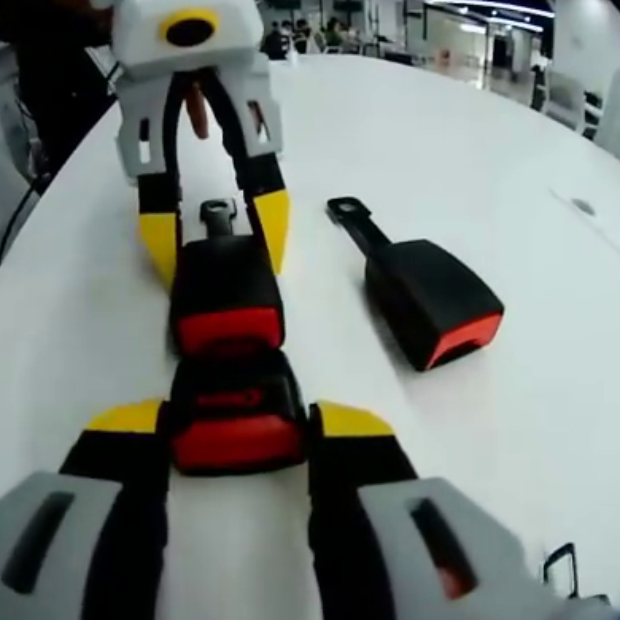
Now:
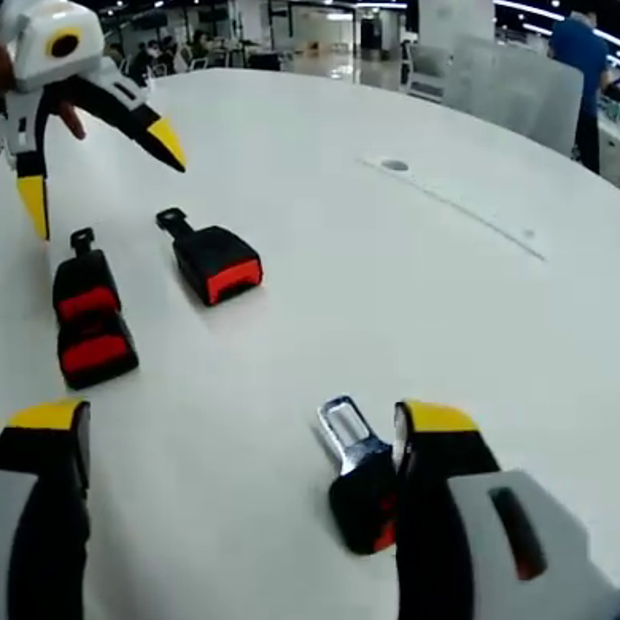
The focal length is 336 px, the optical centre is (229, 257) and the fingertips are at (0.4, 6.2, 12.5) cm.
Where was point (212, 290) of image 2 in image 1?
[438, 350]
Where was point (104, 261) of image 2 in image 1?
[258, 258]
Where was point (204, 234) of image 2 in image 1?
[419, 256]
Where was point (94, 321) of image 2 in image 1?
[245, 384]
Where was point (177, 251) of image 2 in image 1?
[372, 270]
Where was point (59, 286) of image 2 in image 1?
[182, 288]
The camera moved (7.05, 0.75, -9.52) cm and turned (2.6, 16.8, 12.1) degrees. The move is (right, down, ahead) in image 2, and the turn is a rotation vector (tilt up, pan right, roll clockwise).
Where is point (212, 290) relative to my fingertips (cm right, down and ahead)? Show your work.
Match in image 1: (438, 350)
Lens distortion: too large to triangulate
Estimated depth ~ 23.5 cm
Right of the camera = (x - centre x) * depth / focal length = (212 - 229) * 23.5 / 336 = -1.2 cm
Down from the camera = (y - centre y) * depth / focal length = (290 - 257) * 23.5 / 336 = 2.3 cm
Offset = (right, down, depth) - fingertips = (-1.2, 2.3, 23.5) - (0.4, 6.2, 12.5) = (-1.6, -3.9, 11.0) cm
Between the fingers? no
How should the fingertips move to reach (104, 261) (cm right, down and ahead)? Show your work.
Match in image 1: (258, 258)
Lens distortion: too large to triangulate
Estimated depth ~ 26.1 cm
Right of the camera ~ -10.2 cm
Down from the camera ~ 0.3 cm
Offset = (right, down, depth) - fingertips = (-10.2, 0.3, 26.1) - (0.4, 6.2, 12.5) = (-10.6, -5.9, 13.6) cm
Between the fingers? no
